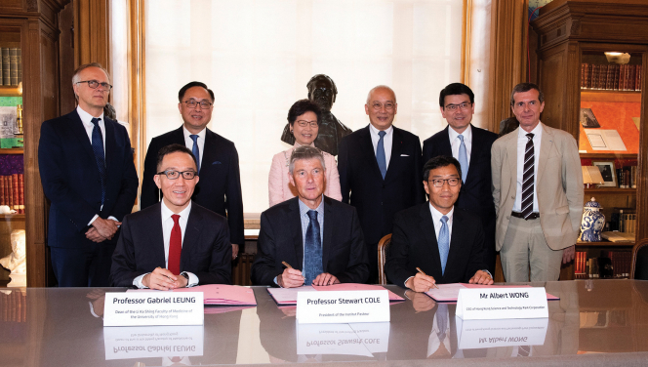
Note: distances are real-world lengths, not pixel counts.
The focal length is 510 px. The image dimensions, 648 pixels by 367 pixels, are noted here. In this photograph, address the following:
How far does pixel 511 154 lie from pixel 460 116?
0.38 m

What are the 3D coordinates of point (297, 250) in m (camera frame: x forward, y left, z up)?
(2.21, 0.12, -0.29)

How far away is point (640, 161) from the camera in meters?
4.16

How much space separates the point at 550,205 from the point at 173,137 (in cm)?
228

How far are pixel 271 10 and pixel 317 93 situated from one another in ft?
2.83

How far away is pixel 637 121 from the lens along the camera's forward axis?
4168 millimetres

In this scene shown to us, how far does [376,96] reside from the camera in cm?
318

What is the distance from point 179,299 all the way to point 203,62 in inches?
130

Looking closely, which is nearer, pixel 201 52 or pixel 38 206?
pixel 38 206

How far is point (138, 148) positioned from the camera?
4.33 metres

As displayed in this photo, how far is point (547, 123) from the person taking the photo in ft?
13.7

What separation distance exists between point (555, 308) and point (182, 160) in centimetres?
150

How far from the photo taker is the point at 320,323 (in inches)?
57.4

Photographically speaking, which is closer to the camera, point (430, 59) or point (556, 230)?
point (556, 230)

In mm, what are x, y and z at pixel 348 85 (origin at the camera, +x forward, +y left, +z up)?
(4559, -221, 871)

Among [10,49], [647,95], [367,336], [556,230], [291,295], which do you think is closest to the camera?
[367,336]

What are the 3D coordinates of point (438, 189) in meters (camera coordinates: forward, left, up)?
(2.34, -0.52, -0.03)

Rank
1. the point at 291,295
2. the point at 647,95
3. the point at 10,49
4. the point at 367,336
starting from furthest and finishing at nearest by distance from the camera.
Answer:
the point at 647,95 → the point at 10,49 → the point at 291,295 → the point at 367,336

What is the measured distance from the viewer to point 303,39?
4.49 m

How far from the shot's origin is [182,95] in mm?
3189

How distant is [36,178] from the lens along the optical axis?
11.5 ft

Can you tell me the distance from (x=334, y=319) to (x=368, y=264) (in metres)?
0.83
